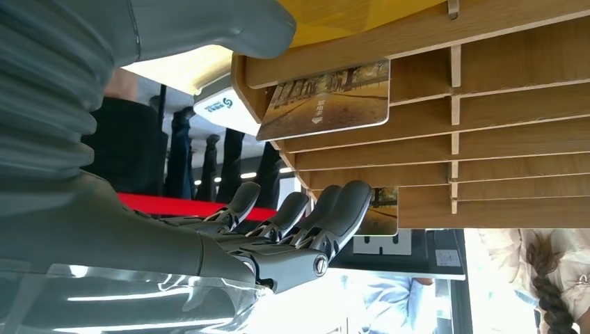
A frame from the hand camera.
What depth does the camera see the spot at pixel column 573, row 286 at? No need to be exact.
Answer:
80 centimetres.
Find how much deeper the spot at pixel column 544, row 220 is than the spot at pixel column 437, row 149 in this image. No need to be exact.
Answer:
4 centimetres.
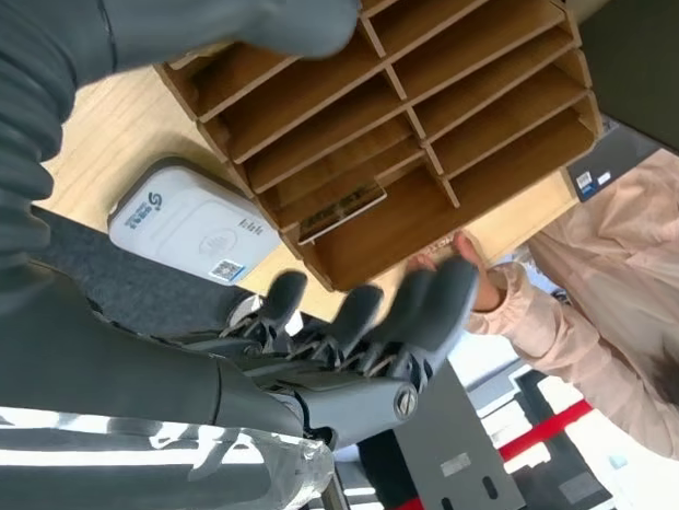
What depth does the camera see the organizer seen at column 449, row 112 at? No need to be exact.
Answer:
33 centimetres.
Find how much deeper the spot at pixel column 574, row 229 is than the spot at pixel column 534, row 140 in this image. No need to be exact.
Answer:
62 centimetres.
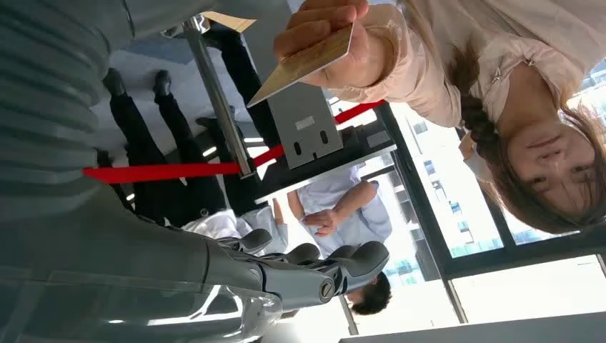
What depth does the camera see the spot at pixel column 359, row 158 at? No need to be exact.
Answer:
130 centimetres.
